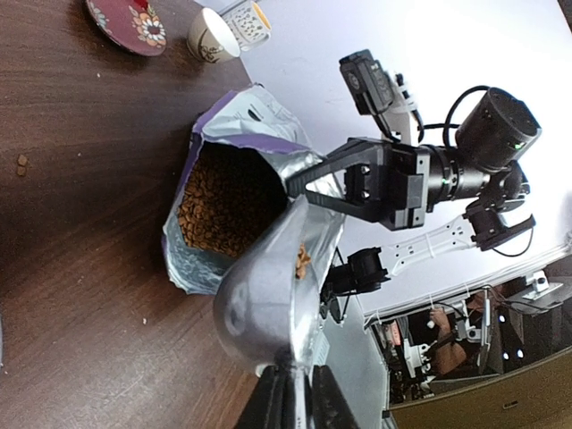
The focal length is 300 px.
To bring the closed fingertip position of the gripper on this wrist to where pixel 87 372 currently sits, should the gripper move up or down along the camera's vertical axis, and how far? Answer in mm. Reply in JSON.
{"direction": "down", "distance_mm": 56}

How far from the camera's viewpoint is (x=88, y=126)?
0.775 ft

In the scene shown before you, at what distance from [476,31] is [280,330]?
34.78 inches

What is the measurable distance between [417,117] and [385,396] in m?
0.90

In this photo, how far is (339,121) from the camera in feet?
2.50

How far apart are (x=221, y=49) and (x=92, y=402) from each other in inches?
20.72

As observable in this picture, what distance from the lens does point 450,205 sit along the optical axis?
2.418 feet

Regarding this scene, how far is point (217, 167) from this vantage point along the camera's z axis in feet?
1.15

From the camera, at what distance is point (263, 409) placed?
0.214ft

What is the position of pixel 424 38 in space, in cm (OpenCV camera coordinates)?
(33.9, -48.3, 63.6)

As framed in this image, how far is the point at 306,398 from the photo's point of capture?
78 millimetres

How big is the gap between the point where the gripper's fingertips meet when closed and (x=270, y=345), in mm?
16

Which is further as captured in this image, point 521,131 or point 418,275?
point 418,275

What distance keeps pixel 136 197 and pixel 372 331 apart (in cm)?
88.0

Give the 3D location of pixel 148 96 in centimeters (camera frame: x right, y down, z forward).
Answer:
(-18.9, -16.4, 33.6)

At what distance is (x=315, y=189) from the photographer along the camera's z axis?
243 mm

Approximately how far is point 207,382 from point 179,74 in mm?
436

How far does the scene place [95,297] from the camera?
199 millimetres

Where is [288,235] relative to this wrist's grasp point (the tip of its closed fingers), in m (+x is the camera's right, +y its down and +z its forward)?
(-0.003, -0.048, 0.024)

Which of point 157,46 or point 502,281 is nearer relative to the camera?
point 157,46

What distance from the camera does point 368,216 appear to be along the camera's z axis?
0.799 ft

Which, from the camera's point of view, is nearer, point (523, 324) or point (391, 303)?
point (391, 303)

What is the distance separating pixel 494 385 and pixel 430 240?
8.991 feet

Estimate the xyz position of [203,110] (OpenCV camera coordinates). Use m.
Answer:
(-0.149, -0.186, 0.456)

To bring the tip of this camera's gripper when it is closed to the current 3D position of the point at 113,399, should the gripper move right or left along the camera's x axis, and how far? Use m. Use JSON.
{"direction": "left", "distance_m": 0.139}

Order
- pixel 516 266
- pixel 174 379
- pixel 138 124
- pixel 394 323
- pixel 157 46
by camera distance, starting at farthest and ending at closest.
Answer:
pixel 394 323 > pixel 516 266 > pixel 157 46 > pixel 138 124 > pixel 174 379

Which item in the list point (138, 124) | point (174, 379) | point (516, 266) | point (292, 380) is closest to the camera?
point (292, 380)
